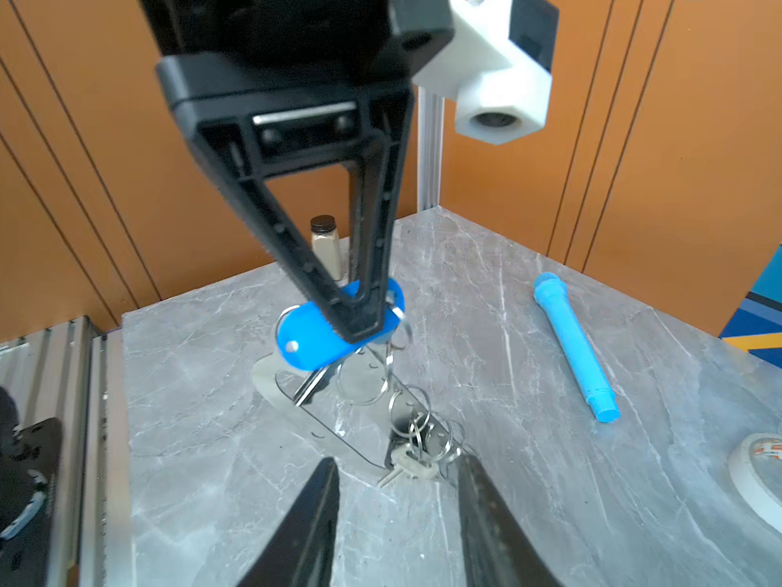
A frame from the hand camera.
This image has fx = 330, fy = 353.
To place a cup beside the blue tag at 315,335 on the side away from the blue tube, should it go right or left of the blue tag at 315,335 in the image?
left

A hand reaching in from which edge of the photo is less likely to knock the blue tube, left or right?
left

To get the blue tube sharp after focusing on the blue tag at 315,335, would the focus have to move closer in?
no

